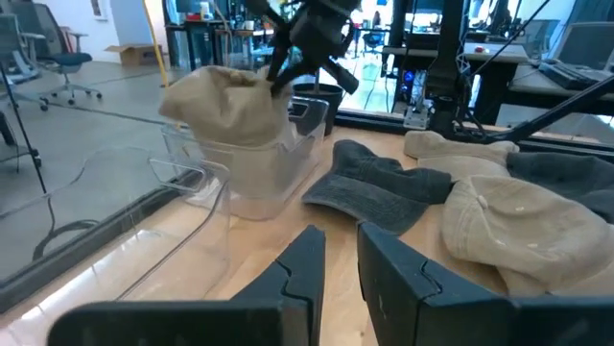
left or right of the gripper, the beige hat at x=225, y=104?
left

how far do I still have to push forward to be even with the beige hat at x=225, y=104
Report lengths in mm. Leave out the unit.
290

